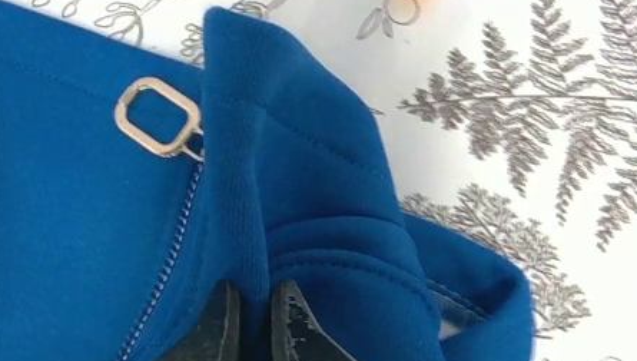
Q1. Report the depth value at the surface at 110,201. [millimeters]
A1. 165

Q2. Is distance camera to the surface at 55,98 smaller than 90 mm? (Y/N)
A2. N

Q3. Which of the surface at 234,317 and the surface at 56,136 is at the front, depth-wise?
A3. surface at 234,317

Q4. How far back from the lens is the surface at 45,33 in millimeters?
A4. 172

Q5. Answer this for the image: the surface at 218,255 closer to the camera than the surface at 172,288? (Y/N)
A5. Y

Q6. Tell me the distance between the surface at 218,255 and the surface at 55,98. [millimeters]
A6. 72

